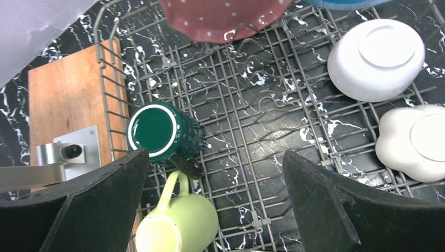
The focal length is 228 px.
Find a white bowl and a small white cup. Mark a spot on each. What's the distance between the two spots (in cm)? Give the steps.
White bowl: at (375, 58), depth ≈ 27.1 cm
Small white cup: at (415, 141), depth ≈ 25.7 cm
Difference in the image plane ≈ 10.7 cm
Depth difference = 27.1 - 25.7 = 1.4 cm
Distance = sqrt(difference in the image plane^2 + depth difference^2) = sqrt(10.7^2 + 1.4^2) = 10.8 cm
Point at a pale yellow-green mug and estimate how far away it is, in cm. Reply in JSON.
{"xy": [183, 223], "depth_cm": 25.6}
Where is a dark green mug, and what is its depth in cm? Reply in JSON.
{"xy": [158, 131], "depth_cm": 29.2}
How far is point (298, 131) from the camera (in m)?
0.339
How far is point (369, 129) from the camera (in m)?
0.312
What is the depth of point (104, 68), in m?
0.348
